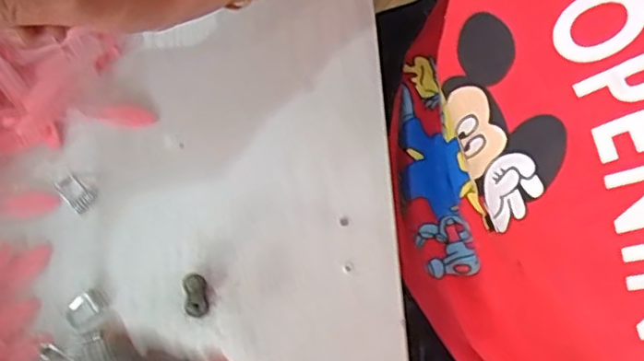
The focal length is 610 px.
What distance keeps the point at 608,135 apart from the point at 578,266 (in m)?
0.054

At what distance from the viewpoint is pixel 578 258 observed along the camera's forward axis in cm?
24.8

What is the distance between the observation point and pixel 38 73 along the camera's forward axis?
36.1 centimetres

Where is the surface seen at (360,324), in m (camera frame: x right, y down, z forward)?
(0.021, 0.078, 0.334)

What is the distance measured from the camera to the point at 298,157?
0.359m

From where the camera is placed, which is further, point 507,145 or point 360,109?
point 360,109

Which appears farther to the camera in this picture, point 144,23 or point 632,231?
point 144,23

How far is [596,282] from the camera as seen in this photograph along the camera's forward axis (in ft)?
0.790

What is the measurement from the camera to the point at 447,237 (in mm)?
380

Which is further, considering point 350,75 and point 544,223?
point 350,75

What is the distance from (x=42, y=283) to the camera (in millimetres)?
350

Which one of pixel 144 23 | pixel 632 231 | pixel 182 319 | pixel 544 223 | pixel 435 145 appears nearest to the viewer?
pixel 632 231

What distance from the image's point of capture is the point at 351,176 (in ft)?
1.158

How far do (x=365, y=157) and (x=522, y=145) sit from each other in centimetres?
10.7

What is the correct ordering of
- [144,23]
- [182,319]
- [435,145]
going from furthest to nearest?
[435,145]
[182,319]
[144,23]

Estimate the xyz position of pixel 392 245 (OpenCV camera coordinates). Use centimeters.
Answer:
(4.0, 3.6, 34.5)

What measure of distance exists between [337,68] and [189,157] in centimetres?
10.3

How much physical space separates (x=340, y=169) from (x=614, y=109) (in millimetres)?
158

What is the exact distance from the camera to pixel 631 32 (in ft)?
0.744

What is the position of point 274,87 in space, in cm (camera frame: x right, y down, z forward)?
(-2.9, -5.6, 37.0)

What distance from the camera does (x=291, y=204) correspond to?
1.152 ft

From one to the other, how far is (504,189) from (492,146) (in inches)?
0.80

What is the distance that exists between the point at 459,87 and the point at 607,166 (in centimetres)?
8.4
